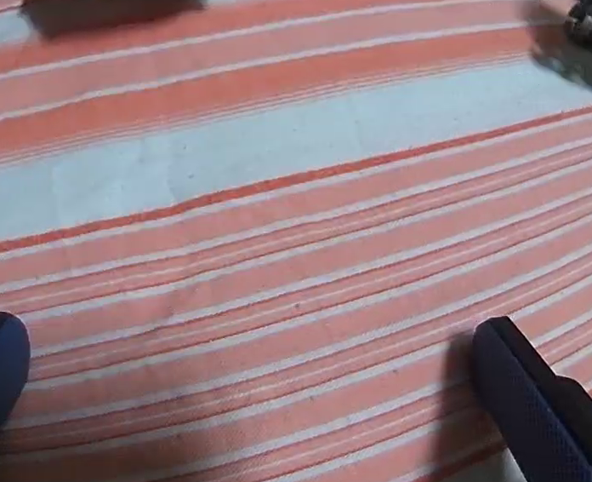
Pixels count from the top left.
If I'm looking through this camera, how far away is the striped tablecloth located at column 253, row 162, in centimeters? About 14.1cm.
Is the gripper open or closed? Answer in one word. Open
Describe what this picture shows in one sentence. Two dark gripper fingers are seen over a cloth with orange, pink and pale stripes, with parts of dark objects at the top edge.
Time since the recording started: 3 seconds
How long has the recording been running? The recording has been running for 3 seconds.
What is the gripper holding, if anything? Nothing
